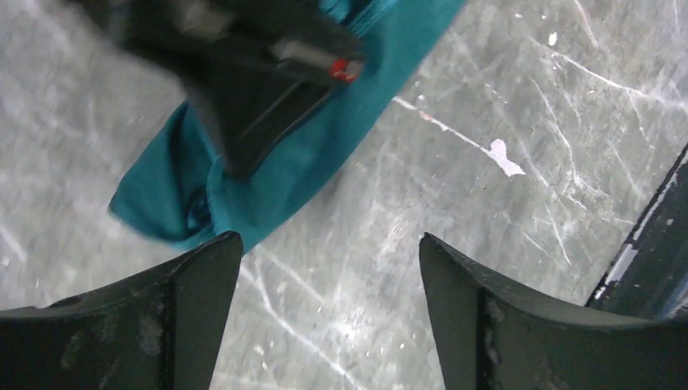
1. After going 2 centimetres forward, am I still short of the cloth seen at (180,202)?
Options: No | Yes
Yes
